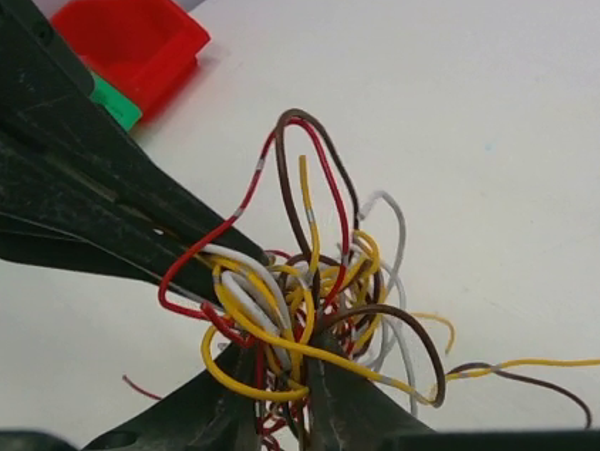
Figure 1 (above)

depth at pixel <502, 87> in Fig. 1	0.424 meters
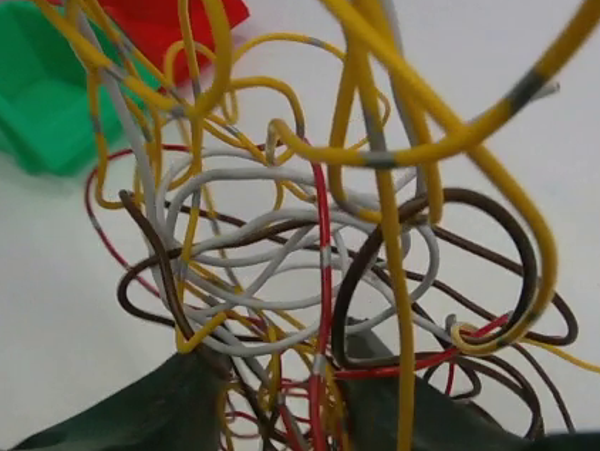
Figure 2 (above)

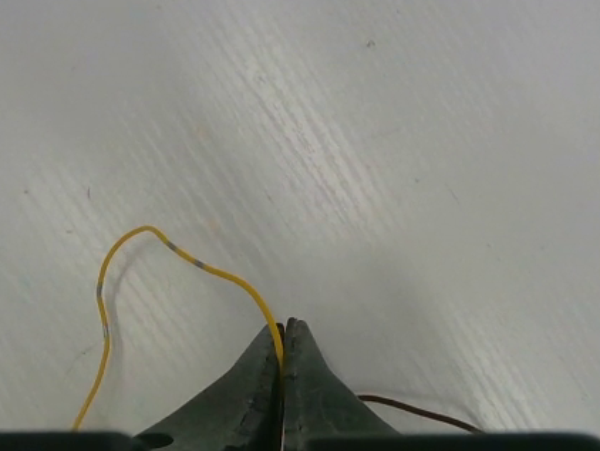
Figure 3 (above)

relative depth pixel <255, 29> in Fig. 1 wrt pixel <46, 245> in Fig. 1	0.487 meters
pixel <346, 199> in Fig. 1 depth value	0.398 meters
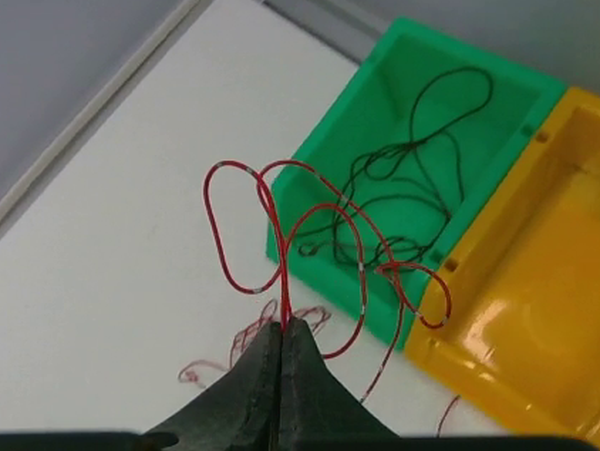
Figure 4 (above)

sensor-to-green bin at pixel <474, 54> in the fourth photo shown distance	0.350 meters
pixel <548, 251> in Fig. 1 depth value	0.315 meters
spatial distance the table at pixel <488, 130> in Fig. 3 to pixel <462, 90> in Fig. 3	0.014 meters
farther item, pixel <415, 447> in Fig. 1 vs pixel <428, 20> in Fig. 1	Pixel <428, 20> in Fig. 1
